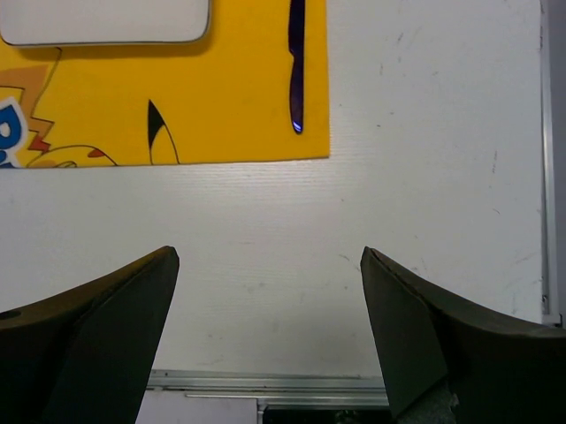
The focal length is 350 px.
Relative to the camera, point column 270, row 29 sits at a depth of 41.6 centimeters.
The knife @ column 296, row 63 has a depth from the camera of 41.5 centimeters.
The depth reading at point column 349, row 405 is 40.4 centimeters.
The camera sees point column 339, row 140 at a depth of 41.3 centimeters.
